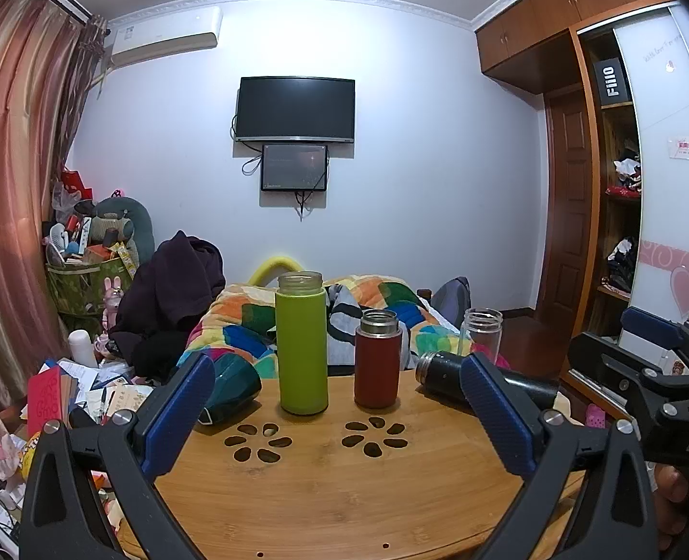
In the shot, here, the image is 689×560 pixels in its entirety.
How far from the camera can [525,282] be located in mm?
2262

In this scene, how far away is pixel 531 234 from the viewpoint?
2163 millimetres

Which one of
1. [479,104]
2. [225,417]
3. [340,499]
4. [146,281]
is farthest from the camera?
[479,104]

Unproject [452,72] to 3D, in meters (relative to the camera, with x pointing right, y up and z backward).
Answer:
(0.824, 1.547, -1.711)

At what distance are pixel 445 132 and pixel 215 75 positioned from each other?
1622 mm

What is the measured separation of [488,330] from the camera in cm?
39.3

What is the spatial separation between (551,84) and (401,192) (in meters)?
1.690

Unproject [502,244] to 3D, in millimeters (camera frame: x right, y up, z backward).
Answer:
(1268, 273, -2119)

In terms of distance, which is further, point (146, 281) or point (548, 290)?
point (548, 290)

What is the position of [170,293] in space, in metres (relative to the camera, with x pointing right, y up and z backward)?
(-0.583, -0.047, -0.871)

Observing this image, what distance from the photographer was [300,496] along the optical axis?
0.215 m

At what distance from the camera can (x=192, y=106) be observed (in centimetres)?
147.3

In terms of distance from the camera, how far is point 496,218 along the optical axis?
205.5 centimetres

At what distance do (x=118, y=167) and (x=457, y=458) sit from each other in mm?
2243

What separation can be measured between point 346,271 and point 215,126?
1.279 meters

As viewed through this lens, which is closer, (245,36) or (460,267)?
(245,36)

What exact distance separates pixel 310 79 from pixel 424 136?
0.852 metres

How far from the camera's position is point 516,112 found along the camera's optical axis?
74.00 inches

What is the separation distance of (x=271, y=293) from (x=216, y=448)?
2.704 feet

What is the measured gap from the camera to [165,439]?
66mm

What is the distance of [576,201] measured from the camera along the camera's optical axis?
5.679 ft

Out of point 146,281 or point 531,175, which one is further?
point 531,175

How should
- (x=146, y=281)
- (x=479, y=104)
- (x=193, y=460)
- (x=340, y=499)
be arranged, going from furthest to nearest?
(x=479, y=104) > (x=146, y=281) > (x=193, y=460) > (x=340, y=499)
